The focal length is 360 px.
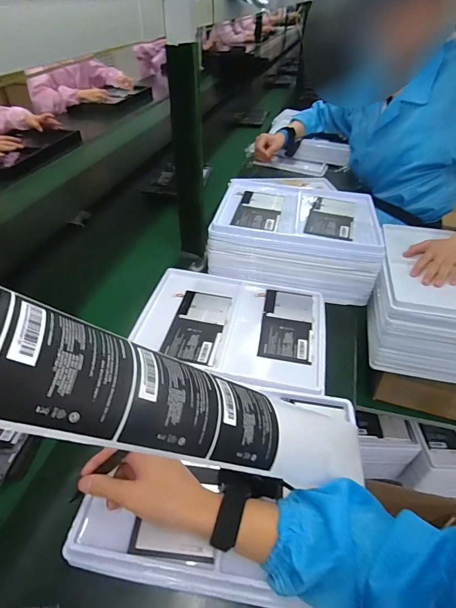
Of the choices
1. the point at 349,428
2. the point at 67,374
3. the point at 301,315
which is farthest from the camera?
the point at 301,315

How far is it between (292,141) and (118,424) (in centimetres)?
118.5

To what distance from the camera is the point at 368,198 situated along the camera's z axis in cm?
78.8

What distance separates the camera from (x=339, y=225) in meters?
0.697

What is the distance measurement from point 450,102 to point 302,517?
95.2 cm

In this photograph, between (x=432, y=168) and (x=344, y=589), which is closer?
(x=344, y=589)

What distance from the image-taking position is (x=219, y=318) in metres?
0.645

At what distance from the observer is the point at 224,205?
0.739m

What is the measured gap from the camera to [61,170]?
4.216 feet

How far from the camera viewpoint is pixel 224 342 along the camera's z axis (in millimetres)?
602

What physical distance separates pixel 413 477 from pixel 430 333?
598 millimetres

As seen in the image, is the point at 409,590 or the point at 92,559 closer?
the point at 409,590

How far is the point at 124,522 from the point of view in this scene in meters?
0.392

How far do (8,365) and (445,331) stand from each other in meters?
0.659

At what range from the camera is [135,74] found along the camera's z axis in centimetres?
185.4

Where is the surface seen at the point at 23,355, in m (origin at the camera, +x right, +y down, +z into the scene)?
(-0.110, 0.028, 0.192)

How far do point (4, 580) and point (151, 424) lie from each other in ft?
1.003

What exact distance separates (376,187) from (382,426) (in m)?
0.692

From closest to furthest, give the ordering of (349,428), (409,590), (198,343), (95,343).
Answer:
(95,343) → (409,590) → (349,428) → (198,343)

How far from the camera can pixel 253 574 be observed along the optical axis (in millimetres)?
360

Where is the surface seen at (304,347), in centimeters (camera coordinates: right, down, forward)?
(13.0, 7.4, 60.4)

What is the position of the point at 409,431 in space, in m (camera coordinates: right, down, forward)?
(0.498, 0.348, 0.977)

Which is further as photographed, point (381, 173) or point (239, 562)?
point (381, 173)
